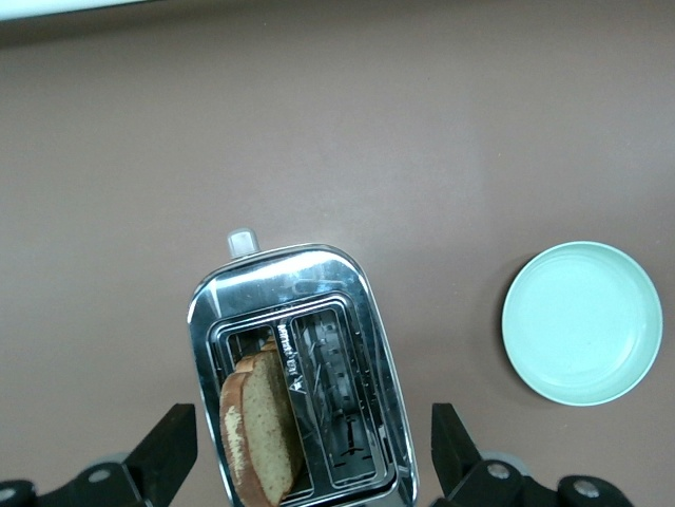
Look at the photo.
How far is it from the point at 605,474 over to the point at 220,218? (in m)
The distance is about 0.579 m.
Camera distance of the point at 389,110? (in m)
Estimated at 0.512 m.
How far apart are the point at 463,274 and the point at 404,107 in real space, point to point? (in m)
~0.222 m
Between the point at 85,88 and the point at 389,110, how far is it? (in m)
0.379 m or so.
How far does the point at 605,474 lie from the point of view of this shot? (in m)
Around 0.510 m.
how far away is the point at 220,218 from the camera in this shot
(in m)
Looks like 0.504 m.
